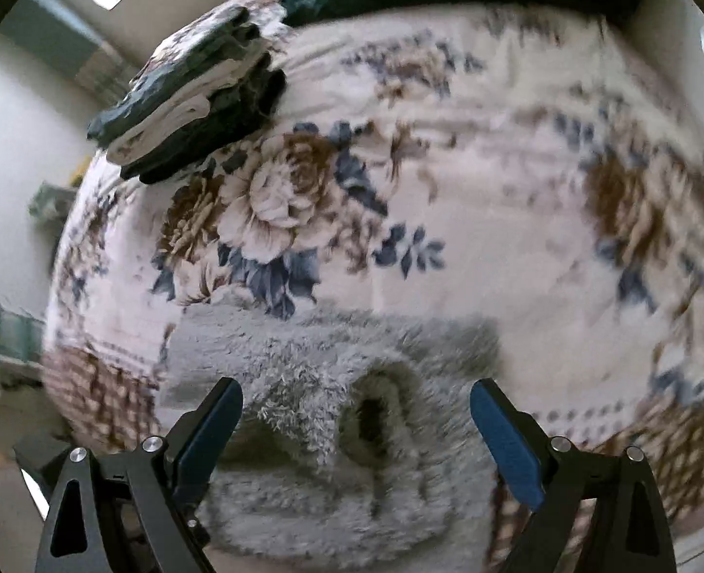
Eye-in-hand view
**Question:** Find the depth of the surface at x=345, y=124. Give it in cm. Return JSON.
**Answer:** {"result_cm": 28.4}

**Question:** In this picture, how far from the camera is the surface at x=207, y=81, in cm? Return JSON.
**Answer:** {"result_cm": 28.2}

**Question:** Estimate depth: the surface at x=388, y=409. Give it in cm. Return JSON.
**Answer:** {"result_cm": 18.1}

**Question:** How far is the surface at x=345, y=124 away from the surface at x=163, y=193, in cm? Return JSON.
**Answer:** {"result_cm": 26.7}

**Question:** Camera-wise, the surface at x=492, y=153 or the surface at x=311, y=177, which is closer? Return JSON.
**Answer:** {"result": "surface at x=492, y=153"}

**Question:** What's the straight distance from the surface at x=311, y=177 over to the surface at x=207, y=81, in cm? Return JSON.
**Answer:** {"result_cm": 21.1}

**Question:** What is the Euclidean distance between the surface at x=492, y=153 and the surface at x=111, y=329, in cm? Return JSON.
**Answer:** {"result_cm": 49.7}

